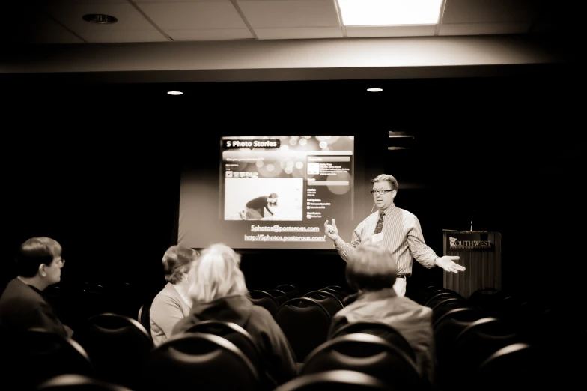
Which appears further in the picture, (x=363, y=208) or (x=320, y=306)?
(x=363, y=208)

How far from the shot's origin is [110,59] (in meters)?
5.17

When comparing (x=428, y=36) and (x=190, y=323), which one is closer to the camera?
(x=190, y=323)

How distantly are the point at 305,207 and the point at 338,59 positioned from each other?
6.63 ft

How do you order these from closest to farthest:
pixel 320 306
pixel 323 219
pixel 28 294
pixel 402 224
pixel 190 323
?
pixel 190 323 → pixel 28 294 → pixel 320 306 → pixel 402 224 → pixel 323 219

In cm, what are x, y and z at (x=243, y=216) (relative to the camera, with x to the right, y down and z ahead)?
(-58, 25, 650)

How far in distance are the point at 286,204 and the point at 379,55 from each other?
86.9 inches

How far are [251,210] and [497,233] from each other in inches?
155

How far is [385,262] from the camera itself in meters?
2.32

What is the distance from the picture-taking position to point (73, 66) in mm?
5156

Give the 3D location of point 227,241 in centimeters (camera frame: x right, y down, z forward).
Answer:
(-77, 54, 649)

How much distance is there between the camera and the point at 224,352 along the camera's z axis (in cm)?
170

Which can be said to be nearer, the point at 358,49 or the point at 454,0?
the point at 454,0

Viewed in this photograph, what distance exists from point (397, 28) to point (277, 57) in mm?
1090

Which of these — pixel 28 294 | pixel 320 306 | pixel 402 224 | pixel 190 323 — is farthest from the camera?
pixel 402 224

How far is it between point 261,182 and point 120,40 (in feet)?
7.45

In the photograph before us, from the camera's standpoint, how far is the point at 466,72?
5.02 m

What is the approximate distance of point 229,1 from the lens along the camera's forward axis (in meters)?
4.18

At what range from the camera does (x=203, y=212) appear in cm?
662

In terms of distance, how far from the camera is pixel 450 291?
4.30 m

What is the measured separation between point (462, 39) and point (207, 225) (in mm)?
3488

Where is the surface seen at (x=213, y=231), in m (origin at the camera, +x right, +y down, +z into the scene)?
(-0.95, 0.42, 6.56)

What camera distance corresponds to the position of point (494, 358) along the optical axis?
66.7 inches
